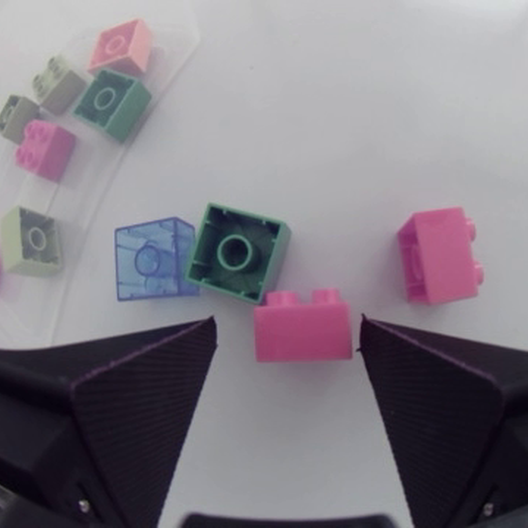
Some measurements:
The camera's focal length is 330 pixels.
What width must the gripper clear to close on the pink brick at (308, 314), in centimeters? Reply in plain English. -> Width-wise, the pink brick at (308, 314) comes in at 1.9 cm.
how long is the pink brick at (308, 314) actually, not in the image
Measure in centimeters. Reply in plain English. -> Measured along its longest side, the pink brick at (308, 314) is about 3.1 cm.
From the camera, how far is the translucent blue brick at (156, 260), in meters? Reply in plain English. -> The translucent blue brick at (156, 260) has a depth from the camera of 0.126 m.
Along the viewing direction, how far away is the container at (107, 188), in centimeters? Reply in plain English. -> The container at (107, 188) appears at a camera distance of 16.0 cm.
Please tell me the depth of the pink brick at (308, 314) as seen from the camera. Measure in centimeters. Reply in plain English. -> In camera coordinates, the pink brick at (308, 314) has a depth of 10.5 cm.
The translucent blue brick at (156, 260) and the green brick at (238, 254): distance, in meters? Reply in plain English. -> As the crow flies, the translucent blue brick at (156, 260) to the green brick at (238, 254) is 0.033 m.
